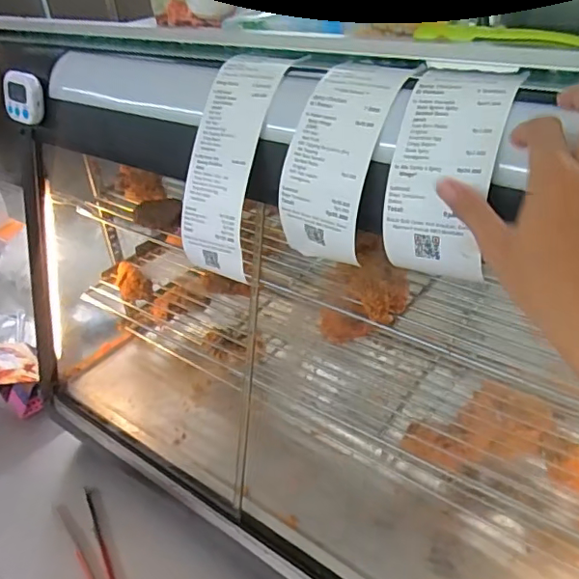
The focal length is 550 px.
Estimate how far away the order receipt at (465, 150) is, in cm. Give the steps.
Opposite edges: (467, 72), (425, 273)
Actual size: about 15.9 cm
Size in pixels = sqrt((467 - 425)^2 + (273 - 72)^2) = 205 px
Depth = focal length * actual size / size in pixels = 550 * 15.9 / 205 = 42.7 cm
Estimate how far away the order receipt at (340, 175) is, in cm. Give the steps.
Opposite edges: (365, 64), (308, 257)
Actual size: about 17.6 cm
Size in pixels = sqrt((365 - 308)^2 + (257 - 64)^2) = 201 px
Depth = focal length * actual size / size in pixels = 550 * 17.6 / 201 = 48.2 cm
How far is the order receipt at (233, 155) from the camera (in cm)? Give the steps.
Opposite edges: (258, 56), (204, 269)
Actual size: about 21.8 cm
Size in pixels = sqrt((258 - 204)^2 + (269 - 56)^2) = 220 px
Depth = focal length * actual size / size in pixels = 550 * 21.8 / 220 = 54.5 cm
